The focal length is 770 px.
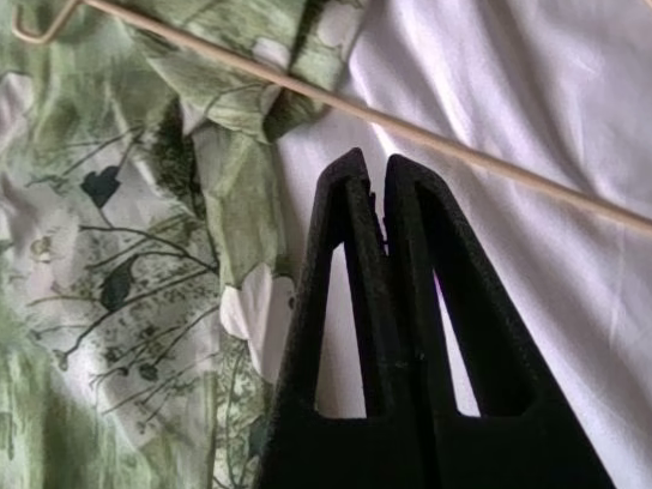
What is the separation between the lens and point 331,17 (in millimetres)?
312

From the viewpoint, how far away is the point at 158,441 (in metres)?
0.333

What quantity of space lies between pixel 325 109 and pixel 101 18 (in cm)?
10.9

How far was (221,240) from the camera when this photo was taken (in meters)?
0.329

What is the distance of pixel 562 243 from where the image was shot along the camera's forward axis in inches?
12.14

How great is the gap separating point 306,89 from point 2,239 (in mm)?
150

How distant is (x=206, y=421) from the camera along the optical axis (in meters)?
0.336

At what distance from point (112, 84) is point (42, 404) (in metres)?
0.147

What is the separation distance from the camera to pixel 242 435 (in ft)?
1.063

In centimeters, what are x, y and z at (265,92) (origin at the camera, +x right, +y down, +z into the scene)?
(-2.6, -6.4, 32.3)

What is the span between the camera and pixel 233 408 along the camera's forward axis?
327 millimetres

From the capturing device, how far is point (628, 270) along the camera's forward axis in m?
0.304

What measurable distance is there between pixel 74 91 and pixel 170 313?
0.355 ft

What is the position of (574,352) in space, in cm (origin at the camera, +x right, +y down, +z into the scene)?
(9.8, 4.3, 30.8)
